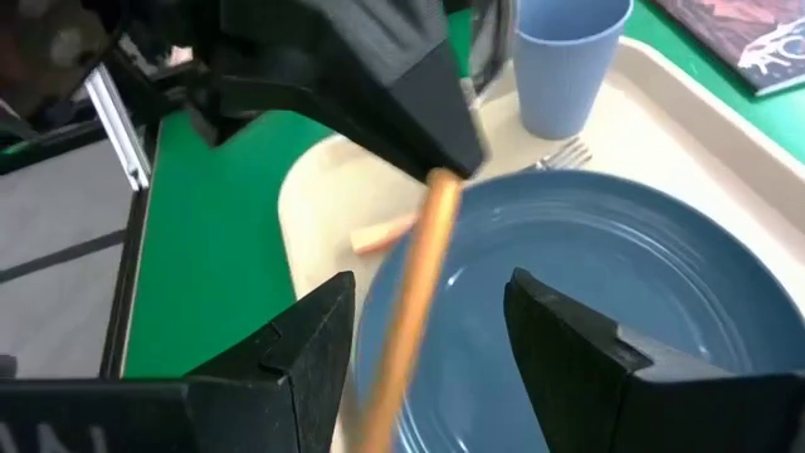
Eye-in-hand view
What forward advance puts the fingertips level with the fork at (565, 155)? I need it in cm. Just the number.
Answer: 24.2
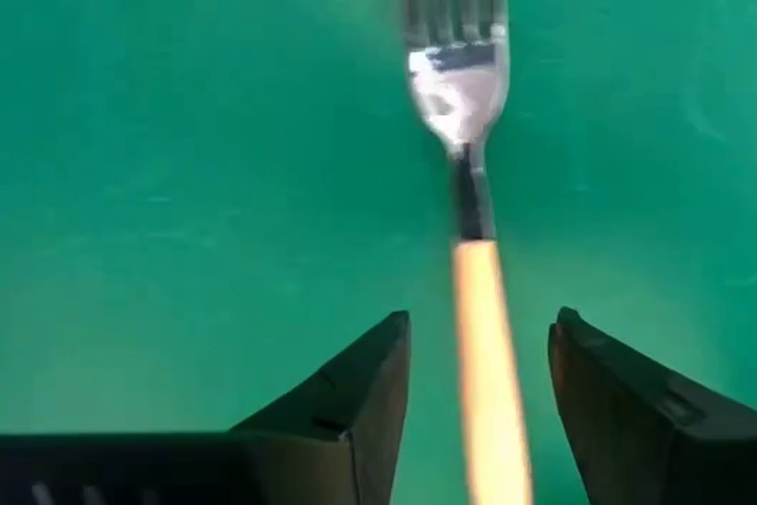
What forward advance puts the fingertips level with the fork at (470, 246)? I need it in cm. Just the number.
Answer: 3.9
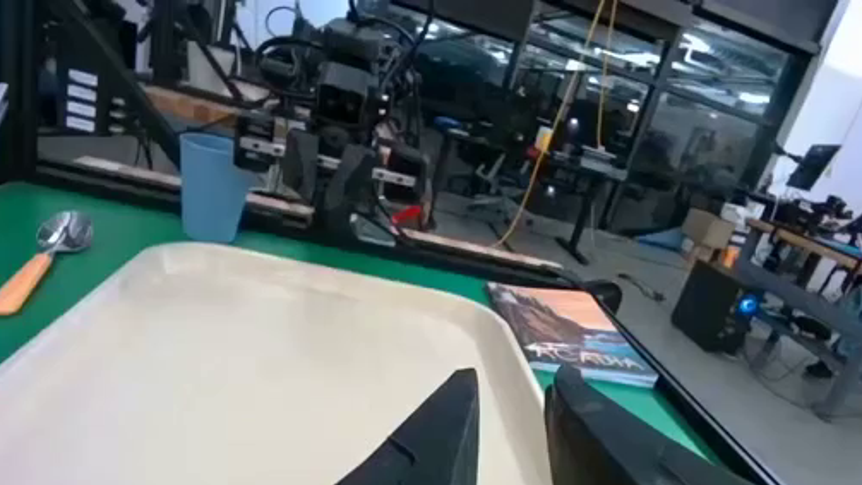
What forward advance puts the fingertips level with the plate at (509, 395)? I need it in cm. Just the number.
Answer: 31.2
